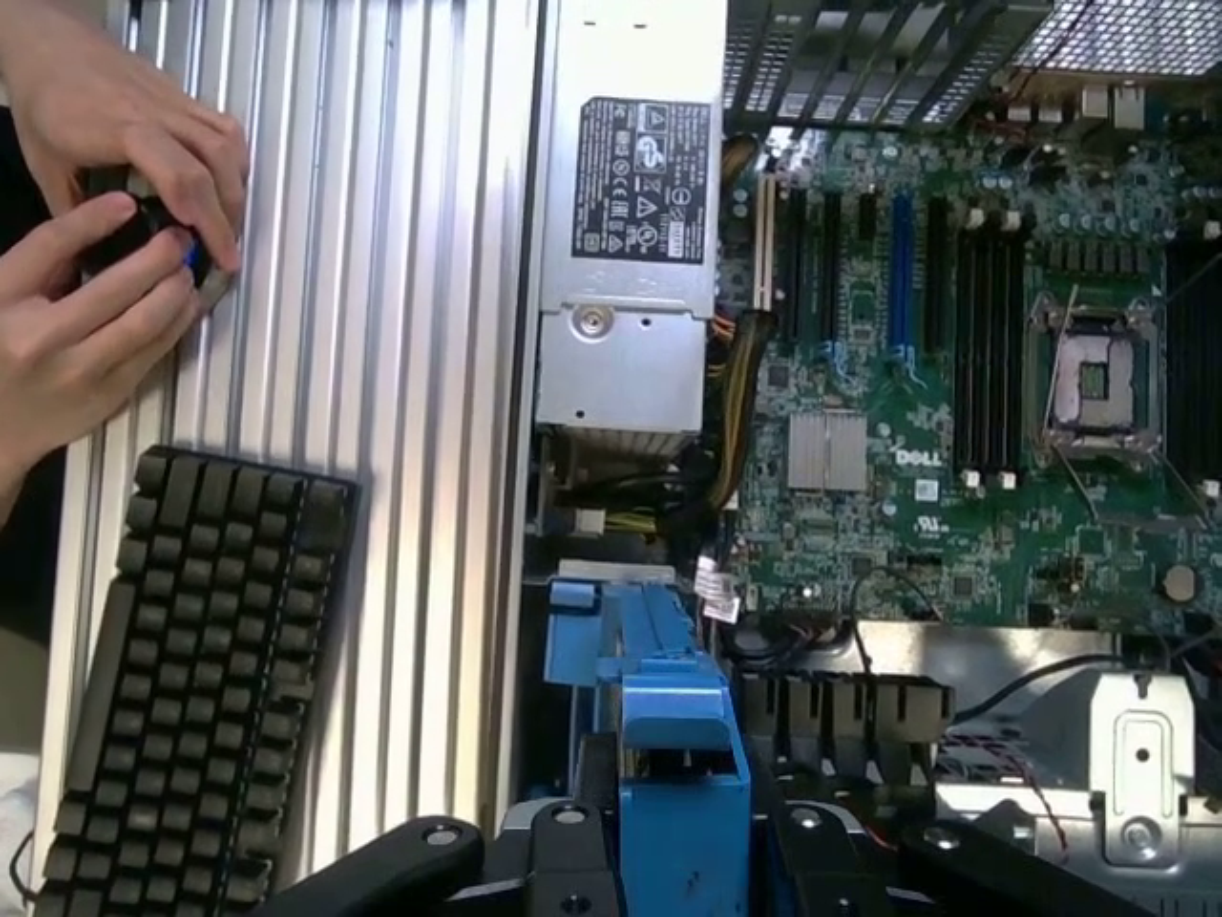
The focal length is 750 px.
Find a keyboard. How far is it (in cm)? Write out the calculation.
Pixel: (184, 755)
Opposite edges: (90, 675), (304, 724)
Apparent size = sqrt((304 - 90)^2 + (724 - 675)^2) = 220 px
Actual size: about 11.8 cm
Distance = focal length * actual size / apparent size = 750 * 11.8 / 220 = 40.2 cm
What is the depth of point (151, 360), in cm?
40.9
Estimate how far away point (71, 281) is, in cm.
39.8
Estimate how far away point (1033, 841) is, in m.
0.273
